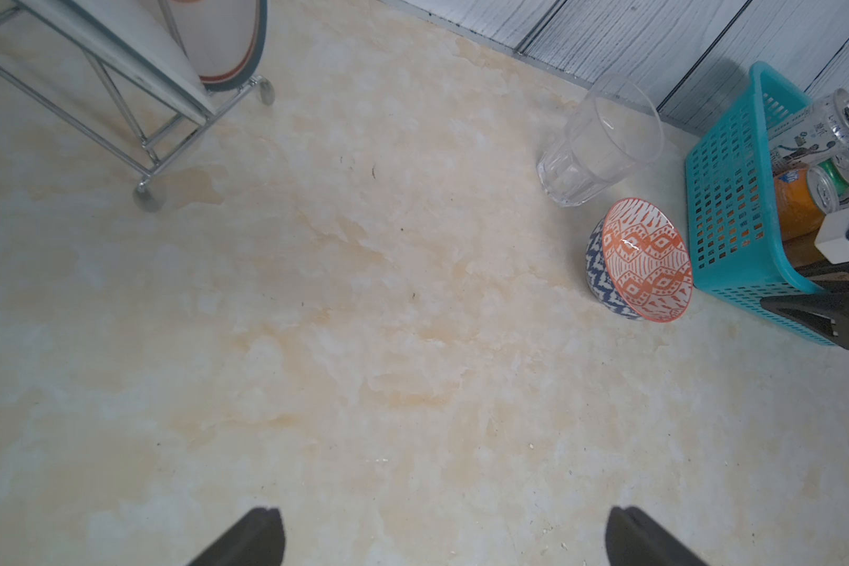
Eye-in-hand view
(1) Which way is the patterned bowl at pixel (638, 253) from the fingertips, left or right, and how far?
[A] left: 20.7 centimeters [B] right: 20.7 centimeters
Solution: B
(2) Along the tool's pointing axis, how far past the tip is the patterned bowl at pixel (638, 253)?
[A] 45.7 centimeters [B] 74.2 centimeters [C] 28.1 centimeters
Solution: C
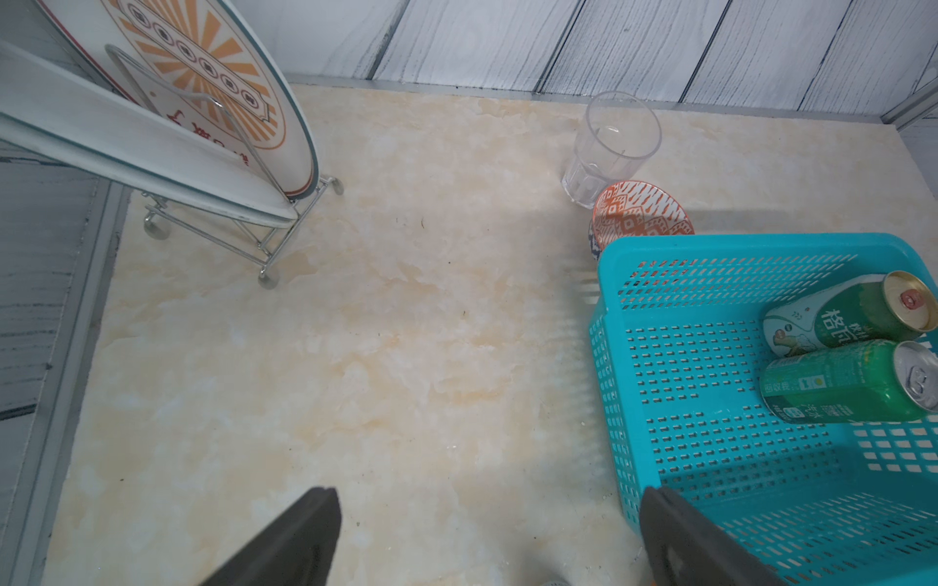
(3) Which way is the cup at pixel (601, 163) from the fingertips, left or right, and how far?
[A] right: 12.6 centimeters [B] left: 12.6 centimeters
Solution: A
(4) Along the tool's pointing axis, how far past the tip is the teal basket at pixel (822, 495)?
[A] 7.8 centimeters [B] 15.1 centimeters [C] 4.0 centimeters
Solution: B
